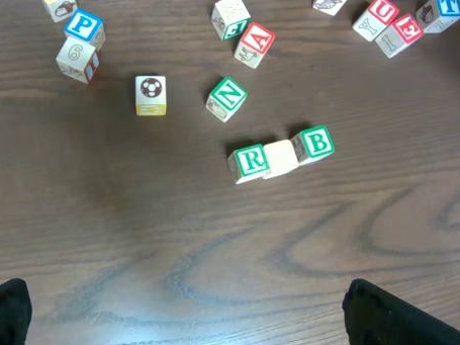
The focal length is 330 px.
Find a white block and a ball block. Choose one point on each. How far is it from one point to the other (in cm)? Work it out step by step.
White block: at (279, 150), depth ≈ 32.5 cm
Ball block: at (77, 59), depth ≈ 32.3 cm
Gap in the image plane ≈ 21.9 cm
Depth gap = 32.5 - 32.3 = 0.2 cm
Straight-line distance = √(gap in the image plane² + depth gap²) = √(21.9² + 0.2²) = 21.9 cm
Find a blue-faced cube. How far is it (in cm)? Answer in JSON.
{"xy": [84, 28], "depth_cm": 33.0}
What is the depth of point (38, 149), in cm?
33.3
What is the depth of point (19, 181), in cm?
32.5
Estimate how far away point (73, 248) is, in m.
0.32
